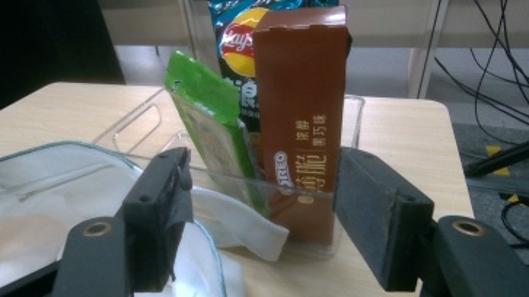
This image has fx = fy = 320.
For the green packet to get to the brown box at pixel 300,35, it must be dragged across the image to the right.
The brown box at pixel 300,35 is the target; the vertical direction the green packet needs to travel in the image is up.
